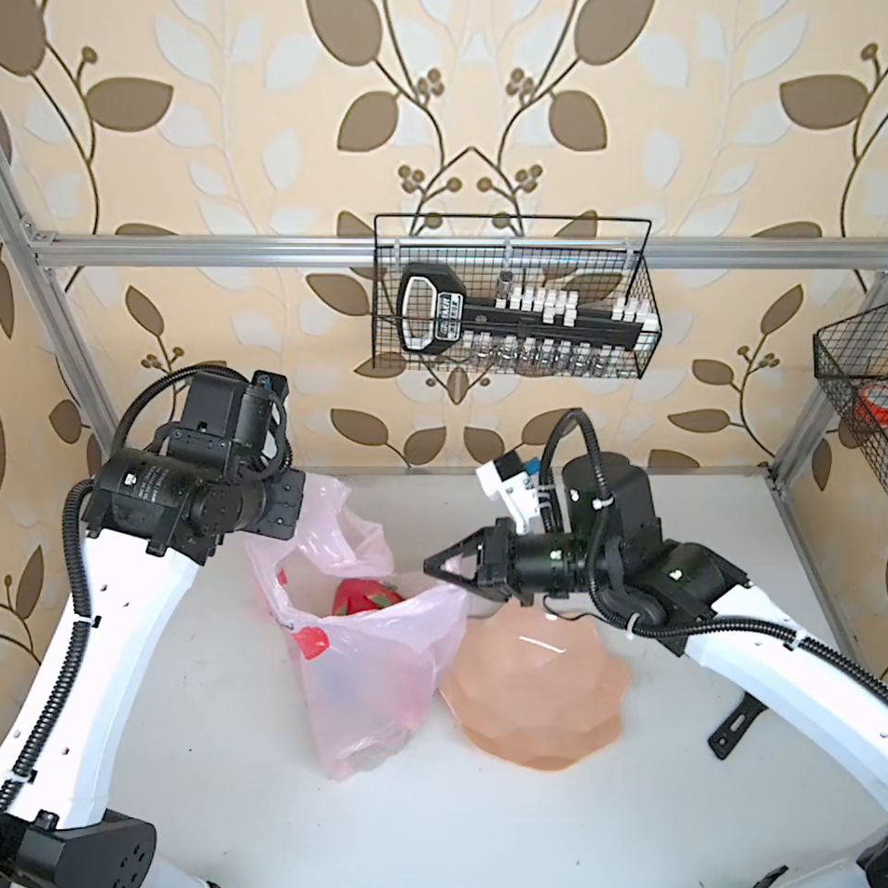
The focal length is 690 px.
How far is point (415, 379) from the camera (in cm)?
112.5
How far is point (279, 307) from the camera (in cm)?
101.1
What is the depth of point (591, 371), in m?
0.902
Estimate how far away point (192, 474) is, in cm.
45.8
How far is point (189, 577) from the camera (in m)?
0.468
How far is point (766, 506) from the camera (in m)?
1.200
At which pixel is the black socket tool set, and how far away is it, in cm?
(434, 309), 85.0 cm
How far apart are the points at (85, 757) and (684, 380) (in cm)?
102.4
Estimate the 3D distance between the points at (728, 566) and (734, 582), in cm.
1.9
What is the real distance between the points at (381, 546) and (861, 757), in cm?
48.2
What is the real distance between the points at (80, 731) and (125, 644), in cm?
5.7
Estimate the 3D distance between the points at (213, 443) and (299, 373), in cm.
64.5
